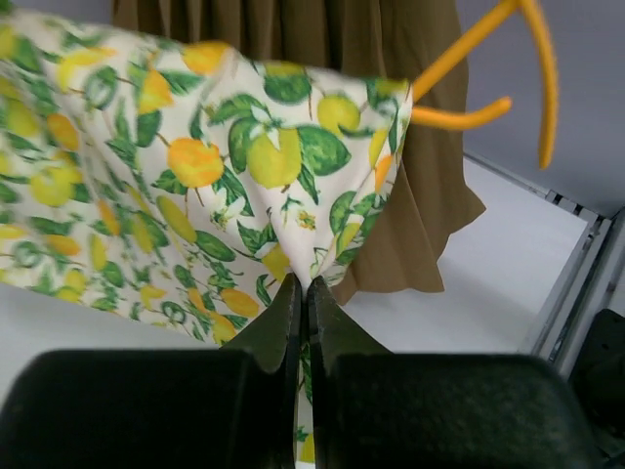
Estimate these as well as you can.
Tell which is farther away: the point at (72, 285) or the point at (479, 72).
=> I'd go with the point at (479, 72).
Checking: how far is the point at (195, 166) from the point at (479, 72)?
=> 52.8 cm or so.
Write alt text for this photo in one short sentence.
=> A black gripper pinches a white cloth printed with lemons, oranges and green leaves, with brown fabric hanging behind it.
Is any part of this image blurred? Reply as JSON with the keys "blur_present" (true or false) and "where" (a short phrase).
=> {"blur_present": true, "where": "the left side of the image"}
So is the point at (395, 143) further from the camera than 30 cm, would you say? Write 1 for yes and 0 for no.
=> 0
Measured from the camera, is the point at (466, 308) farther than the point at (195, 166)? Write 1 for yes and 0 for no.
=> 1
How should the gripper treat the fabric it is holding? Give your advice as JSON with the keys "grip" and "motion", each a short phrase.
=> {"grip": "firm enough that the cloth does not slip out", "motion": "move slowly and avoid tugging if the cloth catches on something"}
